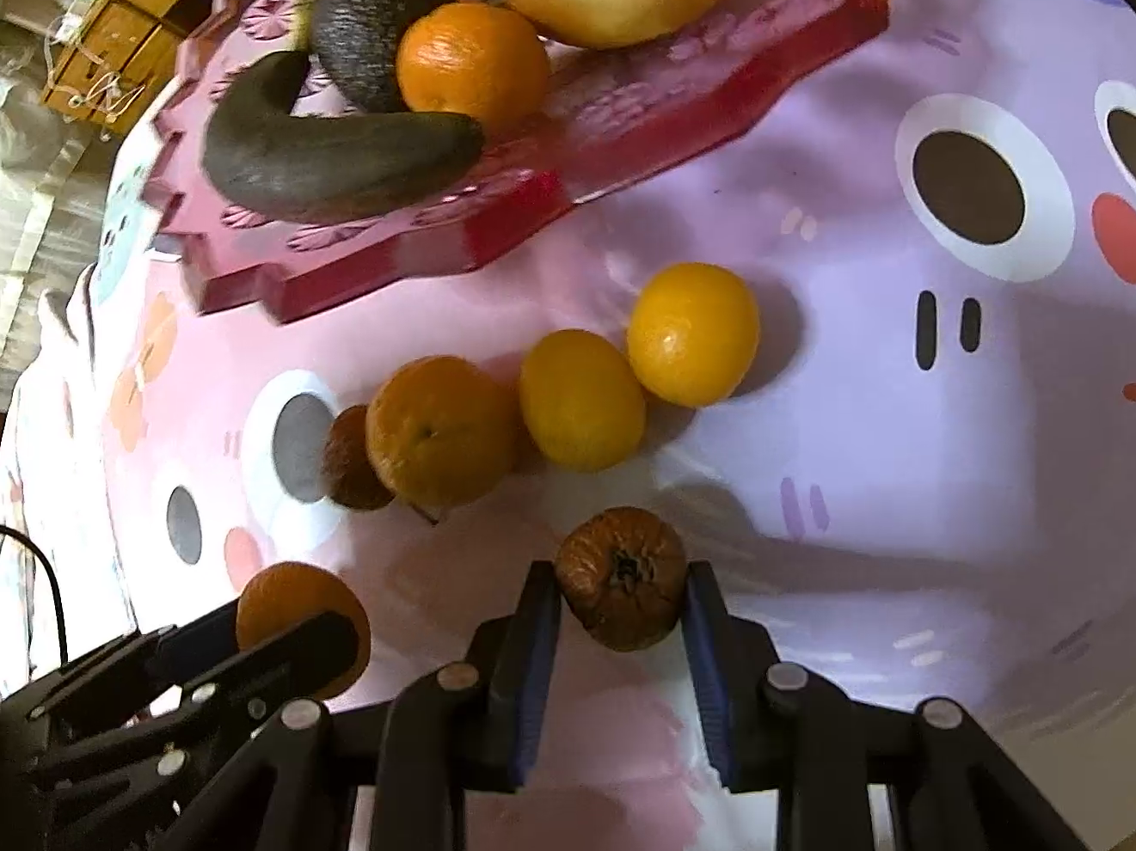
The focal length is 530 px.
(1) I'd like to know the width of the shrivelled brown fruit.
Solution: 3.0 cm
